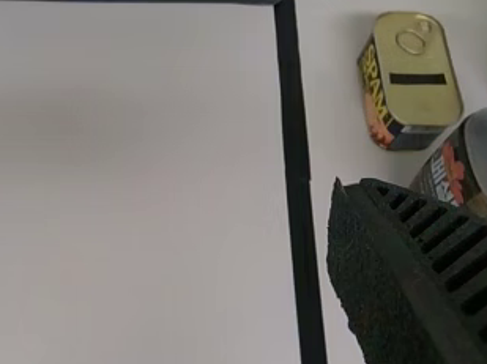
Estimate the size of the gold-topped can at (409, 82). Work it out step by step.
Physical span ~ 11.0 cm
Edges: (400, 12), (419, 148)
Span in the image = sqrt((419 - 400)**2 + (148 - 12)**2) = 137 px
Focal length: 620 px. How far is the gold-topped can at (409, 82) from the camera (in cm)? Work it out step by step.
Depth = focal length * physical span / span in the image = 620 * 11.0 / 137 = 49.8 cm
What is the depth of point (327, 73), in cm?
51.4
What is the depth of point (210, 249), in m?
0.45
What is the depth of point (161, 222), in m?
0.46
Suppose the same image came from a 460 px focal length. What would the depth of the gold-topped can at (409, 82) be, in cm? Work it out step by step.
Depth = focal length * physical span / span in the image = 460 * 11.0 / 137 = 36.9 cm
